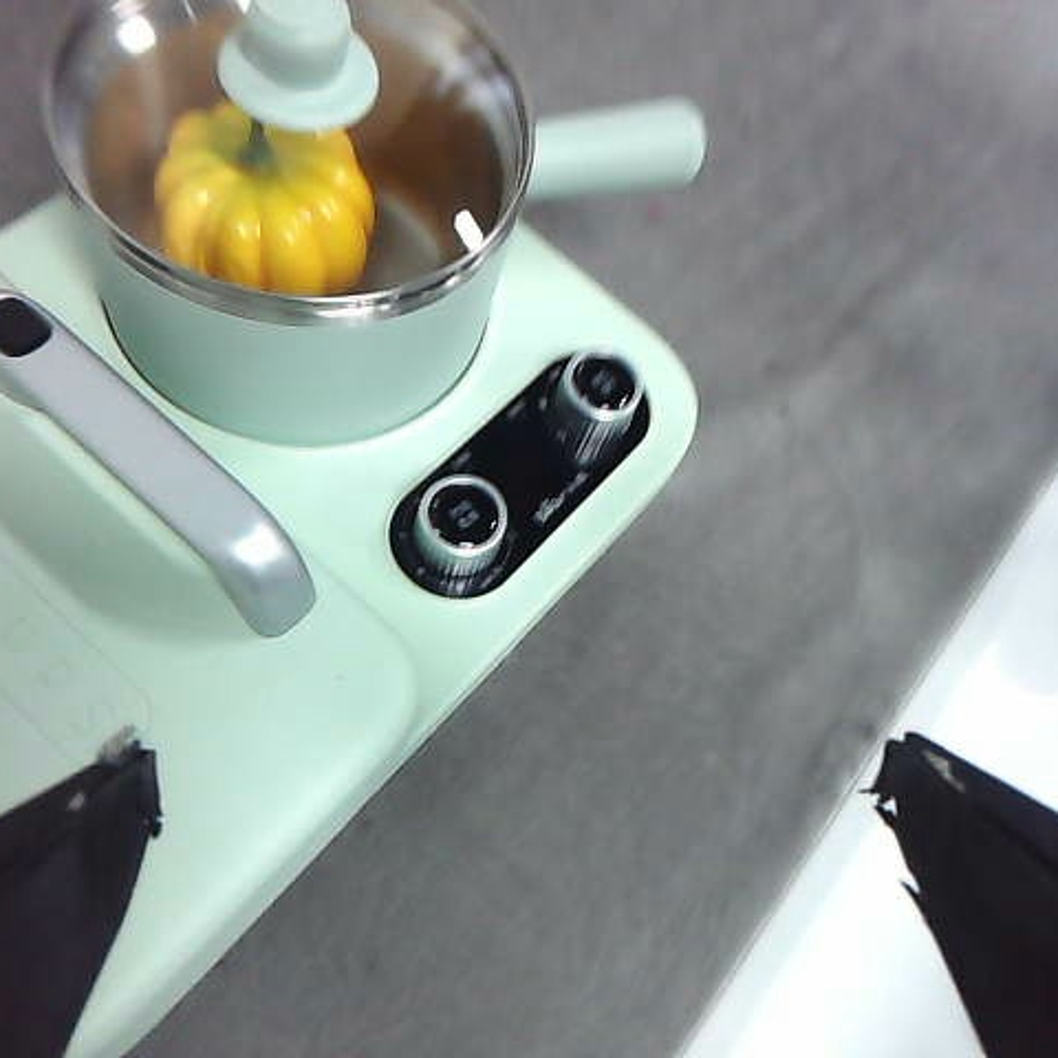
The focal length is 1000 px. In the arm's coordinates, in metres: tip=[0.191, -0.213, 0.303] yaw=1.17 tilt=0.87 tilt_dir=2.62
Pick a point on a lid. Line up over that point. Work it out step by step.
Lid: at (314, 155)
Where the gripper would land: (420, 981)
Offset right in the picture ≈ -0.057 m
Offset up in the picture ≈ 0.266 m
Picture right, in the arm's axes = (cos(yaw), sin(yaw)) = (cos(1.17), sin(1.17)) = (0.390, 0.921)
Picture up, in the arm's axes = (-sin(yaw), cos(yaw)) = (-0.921, 0.390)
Move = offset right * picture right + offset up * picture up = -0.057 * (0.390, 0.921) + 0.266 * (-0.921, 0.390) = (-0.267, 0.051) m
Goal = tip + move = (0.191, -0.213) + (-0.267, 0.051) = (-0.076, -0.162) m
Length of the move = sqrt((-0.267)^2 + 0.051^2) = 0.272 m
Lined up before moving (within 0.02 m)? 0.272 >= 0.02, so no
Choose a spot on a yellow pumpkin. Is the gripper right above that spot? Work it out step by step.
Yellow pumpkin: at (265, 208)
Where the gripper would land: (420, 981)
Offset right in the picture ≈ -0.072 m
Offset up in the picture ≈ 0.242 m
Picture right, in the arm's axes = (cos(yaw), sin(yaw)) = (cos(1.17), sin(1.17)) = (0.390, 0.921)
Picture up, in the arm's axes = (-sin(yaw), cos(yaw)) = (-0.921, 0.390)
Move = offset right * picture right + offset up * picture up = -0.072 * (0.390, 0.921) + 0.242 * (-0.921, 0.390) = (-0.251, 0.028) m
Goal = tip + move = (0.191, -0.213) + (-0.251, 0.028) = (-0.060, -0.185) m
Length of the move = sqrt((-0.251)^2 + 0.028^2) = 0.253 m
Lined up (within 0.02 m)? 0.253 >= 0.02, so no
